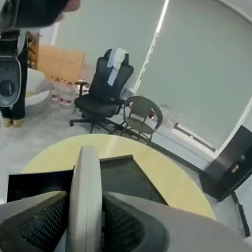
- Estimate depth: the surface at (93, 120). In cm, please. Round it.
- ~213 cm.
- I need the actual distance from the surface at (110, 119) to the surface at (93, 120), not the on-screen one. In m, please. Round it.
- ~0.37 m.
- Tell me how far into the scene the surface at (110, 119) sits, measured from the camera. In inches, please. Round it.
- ~93 in.
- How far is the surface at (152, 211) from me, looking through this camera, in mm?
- ~87 mm.
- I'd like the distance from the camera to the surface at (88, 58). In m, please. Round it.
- ~2.21 m.
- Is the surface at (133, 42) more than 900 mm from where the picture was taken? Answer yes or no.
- Yes.
